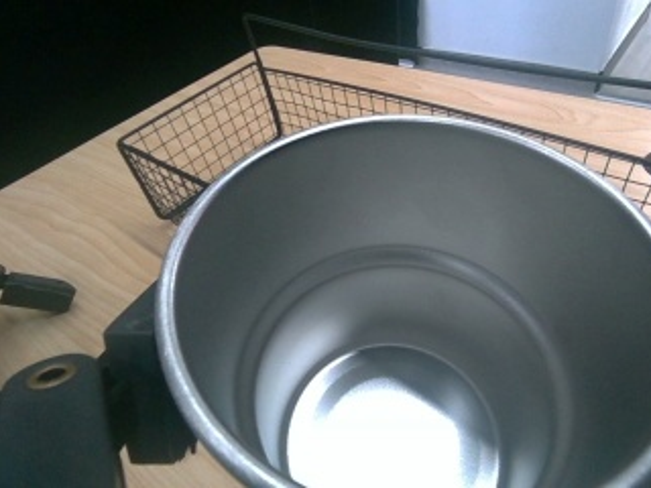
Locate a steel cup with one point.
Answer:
(432,306)

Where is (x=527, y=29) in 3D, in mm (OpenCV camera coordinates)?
(824, -873, 1722)

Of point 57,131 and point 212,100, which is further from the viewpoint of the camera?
point 57,131

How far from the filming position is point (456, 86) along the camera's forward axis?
47.5 cm

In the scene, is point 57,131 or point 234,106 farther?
point 57,131

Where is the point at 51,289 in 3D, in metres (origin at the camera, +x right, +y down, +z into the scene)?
(-0.187, 0.032, 0.319)

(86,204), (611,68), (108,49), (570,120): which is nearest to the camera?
(570,120)

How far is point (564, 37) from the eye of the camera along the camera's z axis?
165.6 centimetres

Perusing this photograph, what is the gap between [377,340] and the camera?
0.116m

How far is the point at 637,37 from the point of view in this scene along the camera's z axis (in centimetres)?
186.3

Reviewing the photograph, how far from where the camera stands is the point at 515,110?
41.7 cm

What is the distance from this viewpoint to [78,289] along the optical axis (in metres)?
0.348

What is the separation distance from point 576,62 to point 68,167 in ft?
6.127

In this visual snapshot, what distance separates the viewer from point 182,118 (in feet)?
1.748

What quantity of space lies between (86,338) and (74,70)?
76.0 centimetres

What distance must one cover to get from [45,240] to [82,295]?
0.310 ft

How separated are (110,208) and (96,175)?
0.071m

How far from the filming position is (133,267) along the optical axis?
355 mm
